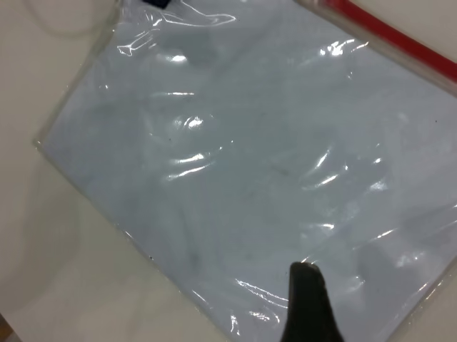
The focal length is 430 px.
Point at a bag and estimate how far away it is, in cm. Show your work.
Position in the image: (250, 164)
Opposite edges: (89, 56), (443, 273)
Apparent size = √((443 − 89)² + (273 − 56)²) = 415 px
Real size ≈ 31.2 cm
Depth = focal length × real size / apparent size = 430 × 31.2 / 415 = 32.3 cm
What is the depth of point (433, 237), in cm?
26.6
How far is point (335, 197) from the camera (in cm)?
28.8
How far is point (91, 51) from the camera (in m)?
0.371
